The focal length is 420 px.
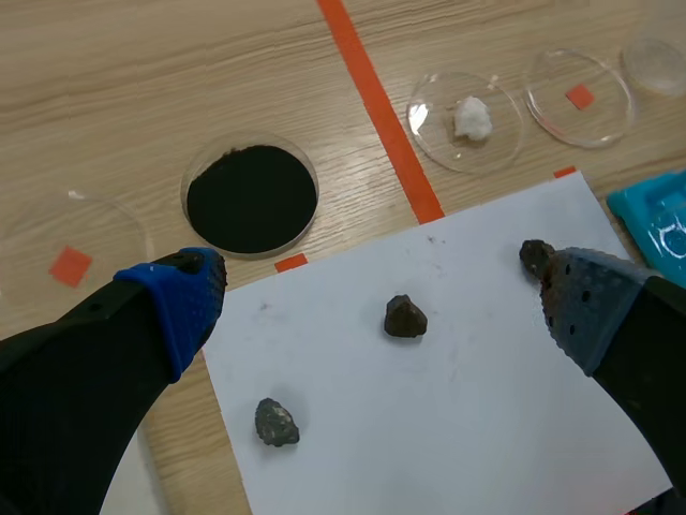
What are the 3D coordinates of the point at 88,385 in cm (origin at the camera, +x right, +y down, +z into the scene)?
(-4.4, 2.0, 7.1)

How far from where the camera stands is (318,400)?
248mm

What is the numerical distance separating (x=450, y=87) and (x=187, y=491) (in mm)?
328

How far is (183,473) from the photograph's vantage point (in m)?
0.228

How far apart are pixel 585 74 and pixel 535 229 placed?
156 mm

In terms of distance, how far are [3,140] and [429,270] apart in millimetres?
293

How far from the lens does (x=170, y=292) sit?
0.297ft

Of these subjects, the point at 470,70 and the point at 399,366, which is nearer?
the point at 399,366

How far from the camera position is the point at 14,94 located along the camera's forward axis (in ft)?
0.935

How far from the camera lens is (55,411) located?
0.209 feet

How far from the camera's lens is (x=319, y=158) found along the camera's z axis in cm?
29.7

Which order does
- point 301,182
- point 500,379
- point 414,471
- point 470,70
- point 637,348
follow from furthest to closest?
1. point 470,70
2. point 301,182
3. point 500,379
4. point 414,471
5. point 637,348

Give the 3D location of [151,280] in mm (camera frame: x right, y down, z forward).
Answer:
(-40, 3, 86)

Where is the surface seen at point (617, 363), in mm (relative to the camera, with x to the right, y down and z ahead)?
(57, 20, 87)

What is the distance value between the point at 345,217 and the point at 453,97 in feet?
0.445

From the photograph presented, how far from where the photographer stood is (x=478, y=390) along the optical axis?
26.1cm

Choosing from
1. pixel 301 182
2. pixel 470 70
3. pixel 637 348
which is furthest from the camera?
pixel 470 70

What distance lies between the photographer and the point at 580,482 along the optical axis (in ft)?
0.824

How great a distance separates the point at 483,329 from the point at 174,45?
302 millimetres

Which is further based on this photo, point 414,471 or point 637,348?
point 414,471

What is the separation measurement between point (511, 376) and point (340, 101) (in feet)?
0.742

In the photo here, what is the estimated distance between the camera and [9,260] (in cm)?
25.2

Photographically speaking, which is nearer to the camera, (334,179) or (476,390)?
(476,390)
